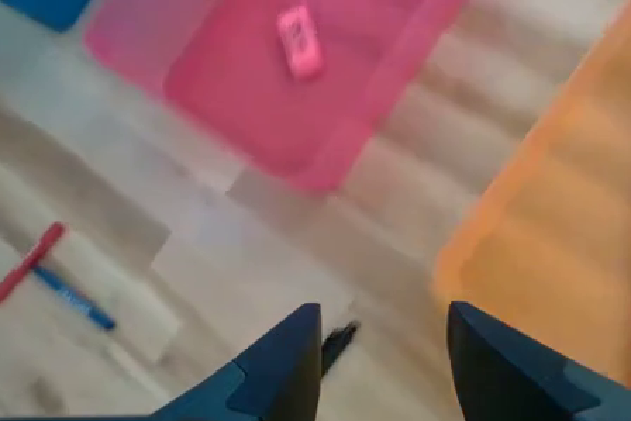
Query: Quick check: fingertips to the red eraser, along the approach axis, how far in centimetres?
Result: 26.6 cm
Query: left or right of the jaws: the red eraser
Result: left
Query: Approach-axis distance from fingertips to the orange bin at pixel (542,255), please. Give it in centimetres.
Result: 15.9 cm
Query: Side offset from my fingertips to the orange bin at pixel (542,255) in centimetres?
Result: 10.7 cm to the right
